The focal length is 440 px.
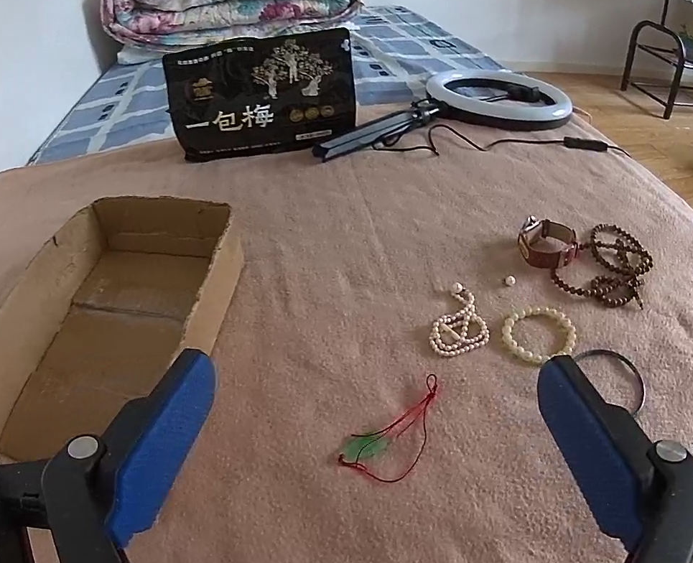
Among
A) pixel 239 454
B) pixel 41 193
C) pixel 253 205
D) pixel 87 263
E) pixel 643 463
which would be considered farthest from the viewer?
pixel 41 193

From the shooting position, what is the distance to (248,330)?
348 millimetres

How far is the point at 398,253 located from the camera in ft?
1.338

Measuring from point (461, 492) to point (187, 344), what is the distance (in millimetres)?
195

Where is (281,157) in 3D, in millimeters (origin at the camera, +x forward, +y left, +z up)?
(550, 85, 158)

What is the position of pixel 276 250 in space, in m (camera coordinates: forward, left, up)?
(0.418, 0.067, 0.029)

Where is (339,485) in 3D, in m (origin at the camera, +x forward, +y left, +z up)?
(0.257, 0.006, -0.128)

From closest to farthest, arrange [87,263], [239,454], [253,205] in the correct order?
[239,454] < [87,263] < [253,205]

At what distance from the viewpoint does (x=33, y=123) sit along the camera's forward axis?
66.6 cm

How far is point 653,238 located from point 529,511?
34.4 centimetres

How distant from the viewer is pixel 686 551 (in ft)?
0.145

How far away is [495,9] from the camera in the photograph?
5.094ft

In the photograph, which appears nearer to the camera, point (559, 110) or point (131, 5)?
point (559, 110)

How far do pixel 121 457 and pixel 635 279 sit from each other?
42.3 cm

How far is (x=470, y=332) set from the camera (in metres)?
0.338

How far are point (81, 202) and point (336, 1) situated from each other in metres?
0.924

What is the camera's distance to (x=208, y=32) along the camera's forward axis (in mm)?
1010

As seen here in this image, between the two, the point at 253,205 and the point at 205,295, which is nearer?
the point at 205,295

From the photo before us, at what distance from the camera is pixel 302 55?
19.09 inches

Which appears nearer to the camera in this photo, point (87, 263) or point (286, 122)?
point (87, 263)

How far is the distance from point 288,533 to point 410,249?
271 millimetres

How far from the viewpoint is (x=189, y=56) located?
0.461 meters

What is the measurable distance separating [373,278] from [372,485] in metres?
0.185
